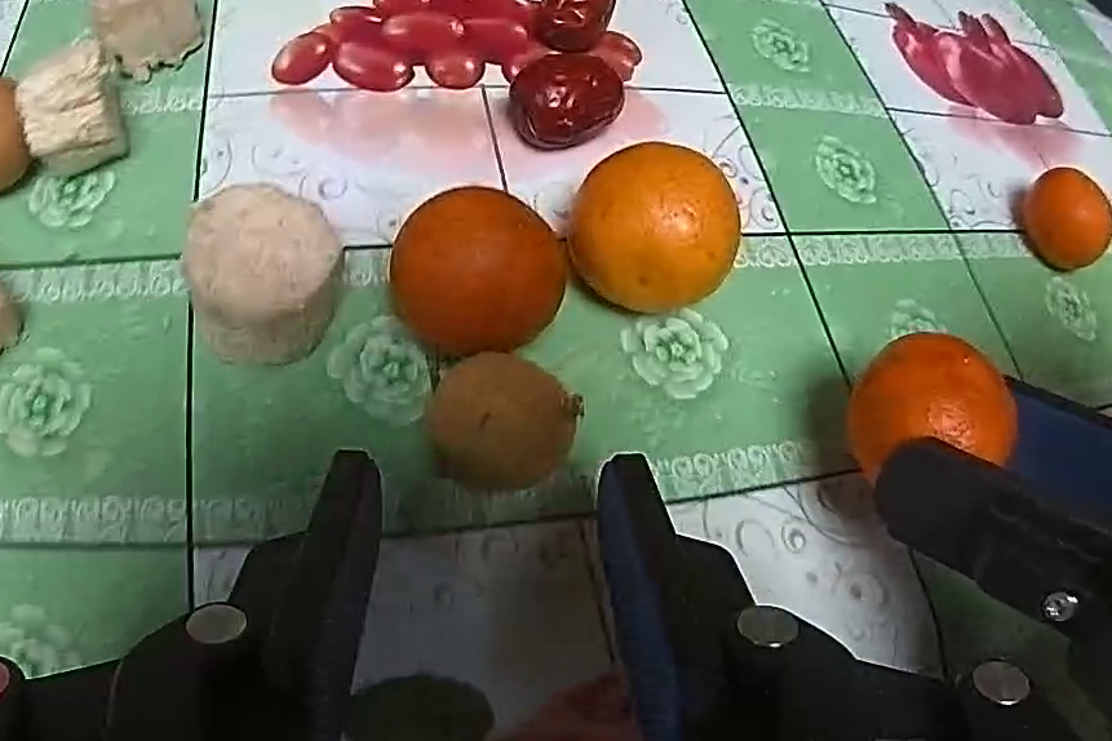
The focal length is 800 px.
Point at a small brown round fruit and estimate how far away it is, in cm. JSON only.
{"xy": [497, 416], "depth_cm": 13.2}
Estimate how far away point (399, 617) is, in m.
0.123
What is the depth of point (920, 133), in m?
0.217
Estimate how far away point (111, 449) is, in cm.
13.2
